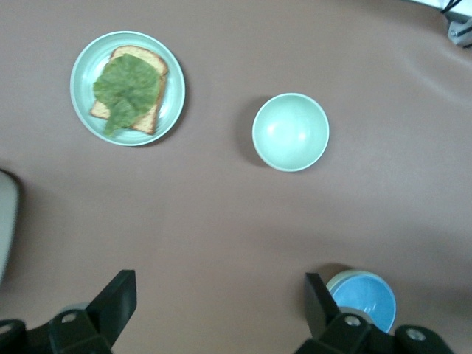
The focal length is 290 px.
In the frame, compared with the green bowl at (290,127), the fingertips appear lower.
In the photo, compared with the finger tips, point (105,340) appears lower.
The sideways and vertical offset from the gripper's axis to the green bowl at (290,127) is 10.9 cm right and 12.9 cm up.
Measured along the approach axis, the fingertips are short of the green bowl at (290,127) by 38.8 cm.
